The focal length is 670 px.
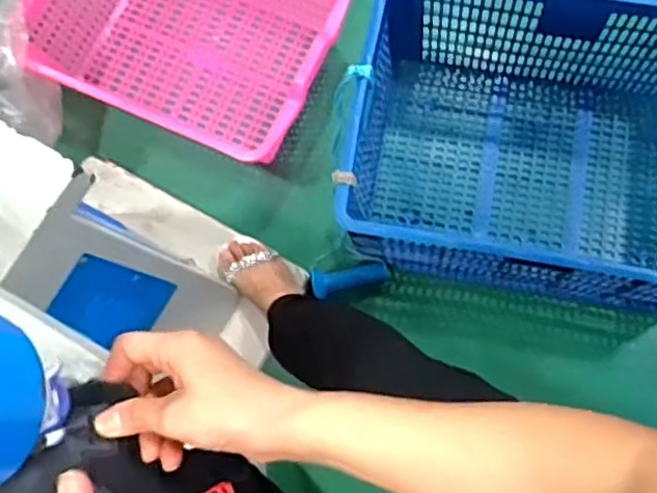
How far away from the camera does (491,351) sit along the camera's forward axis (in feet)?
3.717

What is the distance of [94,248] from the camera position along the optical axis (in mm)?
627

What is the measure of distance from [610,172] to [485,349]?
0.370 meters

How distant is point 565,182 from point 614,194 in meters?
0.087

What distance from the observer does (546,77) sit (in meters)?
1.127

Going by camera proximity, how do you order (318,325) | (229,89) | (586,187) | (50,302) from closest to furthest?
1. (50,302)
2. (318,325)
3. (586,187)
4. (229,89)

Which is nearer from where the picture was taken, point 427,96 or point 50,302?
point 50,302

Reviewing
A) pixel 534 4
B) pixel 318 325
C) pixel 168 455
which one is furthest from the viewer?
pixel 534 4

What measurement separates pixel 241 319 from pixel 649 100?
30.08 inches

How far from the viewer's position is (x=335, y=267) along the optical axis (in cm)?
112.8

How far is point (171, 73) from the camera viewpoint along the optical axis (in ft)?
4.082

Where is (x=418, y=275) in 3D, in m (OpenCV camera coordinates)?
(0.155, 0.047, 1.122)

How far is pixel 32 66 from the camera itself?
110.2cm

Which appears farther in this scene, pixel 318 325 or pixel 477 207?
pixel 477 207

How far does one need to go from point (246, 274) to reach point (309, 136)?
0.286 meters

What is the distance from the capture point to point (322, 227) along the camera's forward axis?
1195mm

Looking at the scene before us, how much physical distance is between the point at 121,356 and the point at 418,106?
850 mm

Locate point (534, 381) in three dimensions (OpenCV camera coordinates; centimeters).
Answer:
(35.3, 22.9, 113.0)

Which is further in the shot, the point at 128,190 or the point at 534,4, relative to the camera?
the point at 128,190

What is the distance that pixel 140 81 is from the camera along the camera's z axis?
4.069ft

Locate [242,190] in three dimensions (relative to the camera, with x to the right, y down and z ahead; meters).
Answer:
(-0.144, -0.099, 1.185)

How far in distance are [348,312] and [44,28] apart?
0.737 metres

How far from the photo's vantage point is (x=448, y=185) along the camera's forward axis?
1.145 m
